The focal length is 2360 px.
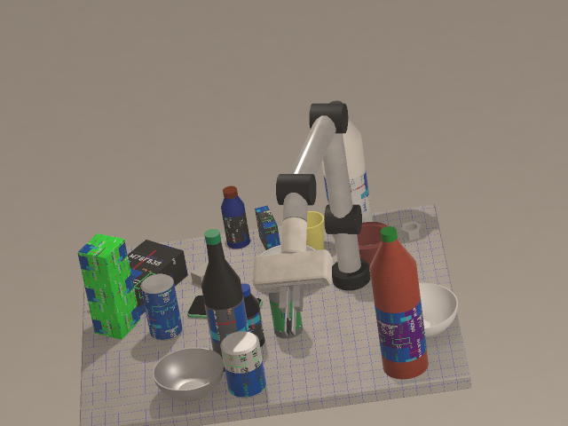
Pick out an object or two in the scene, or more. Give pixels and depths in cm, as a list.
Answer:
- box (267, 227): 487.1 cm
- bottle (222, 294): 448.5 cm

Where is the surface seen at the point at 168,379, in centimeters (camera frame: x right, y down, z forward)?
(-22.4, 32.2, 456.3)

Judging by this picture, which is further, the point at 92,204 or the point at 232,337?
the point at 92,204

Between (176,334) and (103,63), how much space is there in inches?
116.84

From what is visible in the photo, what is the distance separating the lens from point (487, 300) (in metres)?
6.175

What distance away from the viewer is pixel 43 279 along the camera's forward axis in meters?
6.540

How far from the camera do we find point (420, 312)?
444.2 cm

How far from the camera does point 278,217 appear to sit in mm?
6647

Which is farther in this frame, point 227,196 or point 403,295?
point 227,196

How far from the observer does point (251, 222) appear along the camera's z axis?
6645 millimetres

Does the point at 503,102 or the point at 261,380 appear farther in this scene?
the point at 503,102

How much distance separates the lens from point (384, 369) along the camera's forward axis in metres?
4.514

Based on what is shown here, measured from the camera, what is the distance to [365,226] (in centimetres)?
487.6

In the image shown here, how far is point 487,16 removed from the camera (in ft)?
24.560

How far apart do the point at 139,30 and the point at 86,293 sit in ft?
10.196

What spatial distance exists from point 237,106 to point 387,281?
2.888 m

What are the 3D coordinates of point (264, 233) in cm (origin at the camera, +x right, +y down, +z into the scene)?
(-4.2, 4.3, 489.7)

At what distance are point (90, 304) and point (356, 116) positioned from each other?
2.470 metres
